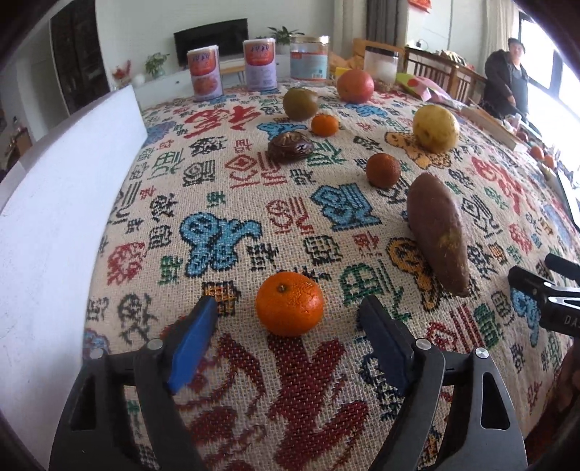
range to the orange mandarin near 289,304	9.6 cm.
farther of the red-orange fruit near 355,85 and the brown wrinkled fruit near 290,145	The red-orange fruit.
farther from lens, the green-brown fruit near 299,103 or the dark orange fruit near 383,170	The green-brown fruit.
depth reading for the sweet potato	11.4 cm.
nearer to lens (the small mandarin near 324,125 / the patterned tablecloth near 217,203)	The patterned tablecloth.
